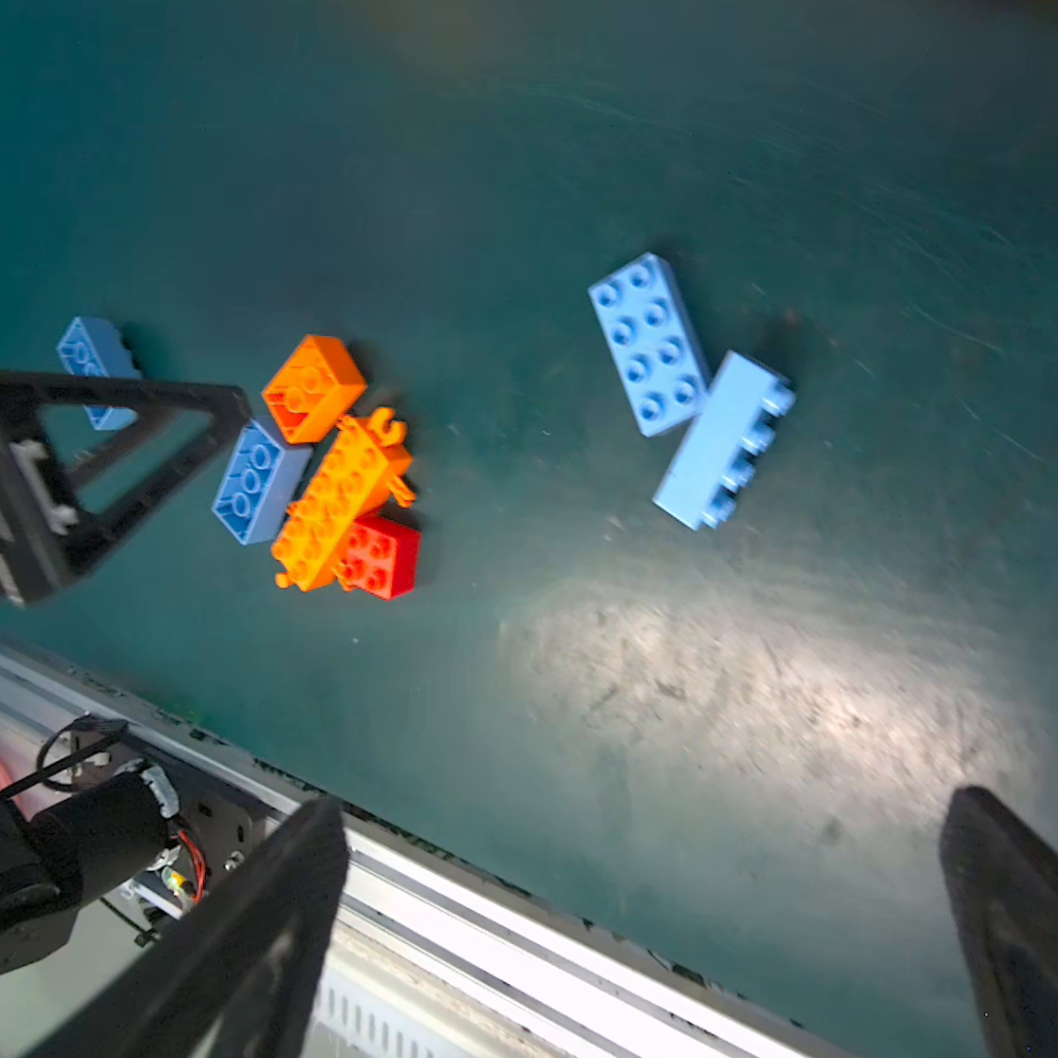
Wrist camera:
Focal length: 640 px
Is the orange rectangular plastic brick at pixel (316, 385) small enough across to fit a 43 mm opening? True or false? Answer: False.
